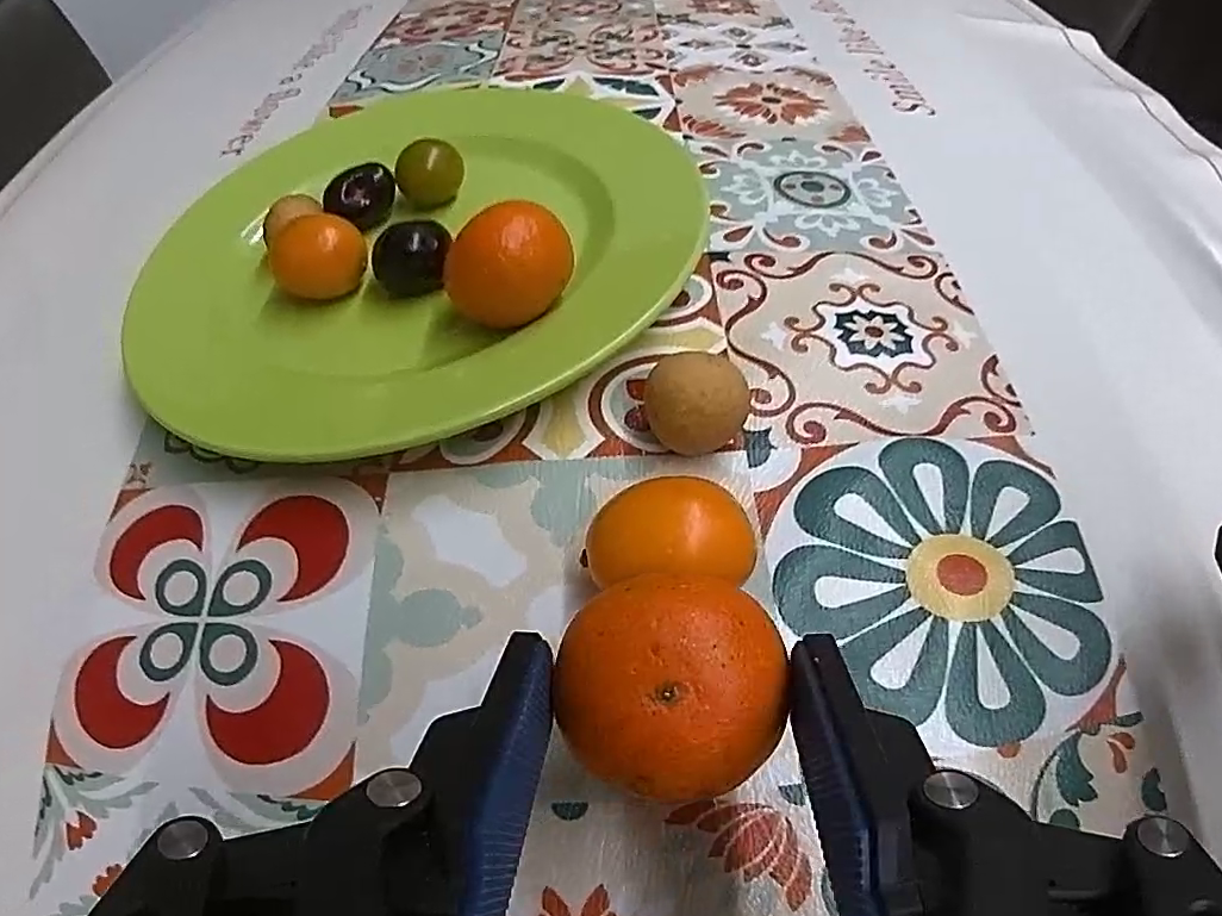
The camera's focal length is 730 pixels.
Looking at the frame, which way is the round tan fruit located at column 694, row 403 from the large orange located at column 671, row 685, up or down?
Up
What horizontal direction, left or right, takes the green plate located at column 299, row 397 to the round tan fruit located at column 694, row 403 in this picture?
Right
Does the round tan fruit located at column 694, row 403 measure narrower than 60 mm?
Yes
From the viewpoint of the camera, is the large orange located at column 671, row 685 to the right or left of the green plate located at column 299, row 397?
Right
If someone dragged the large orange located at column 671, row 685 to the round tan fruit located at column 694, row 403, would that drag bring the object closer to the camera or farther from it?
Farther
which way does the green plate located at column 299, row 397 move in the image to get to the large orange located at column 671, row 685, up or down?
Down
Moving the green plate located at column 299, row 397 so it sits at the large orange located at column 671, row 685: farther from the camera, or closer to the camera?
Closer
